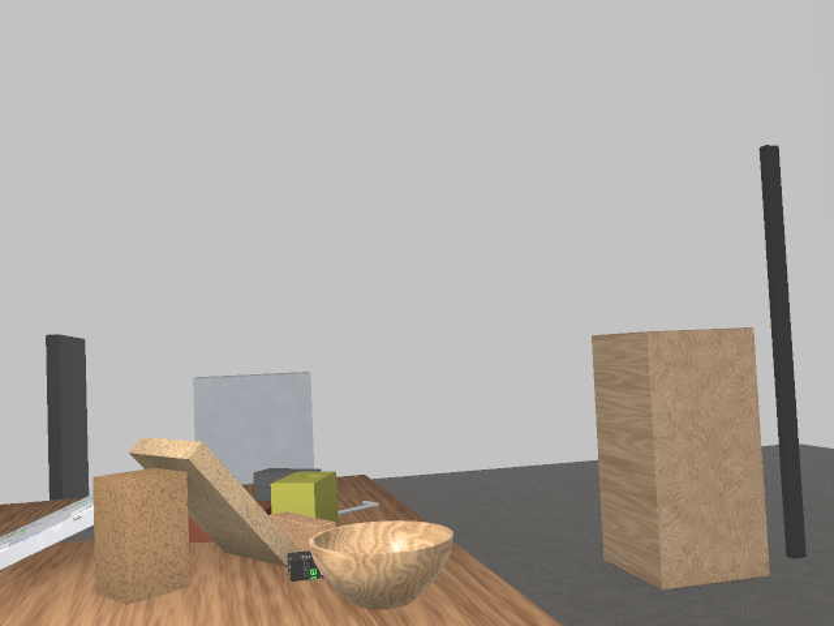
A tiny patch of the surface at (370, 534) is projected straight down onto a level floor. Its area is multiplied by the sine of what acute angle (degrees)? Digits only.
16

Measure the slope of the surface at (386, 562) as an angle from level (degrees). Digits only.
78

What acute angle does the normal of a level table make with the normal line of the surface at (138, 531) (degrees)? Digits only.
90

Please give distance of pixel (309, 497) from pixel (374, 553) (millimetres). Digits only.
299

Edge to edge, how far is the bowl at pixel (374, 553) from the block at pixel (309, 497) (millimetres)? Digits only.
190

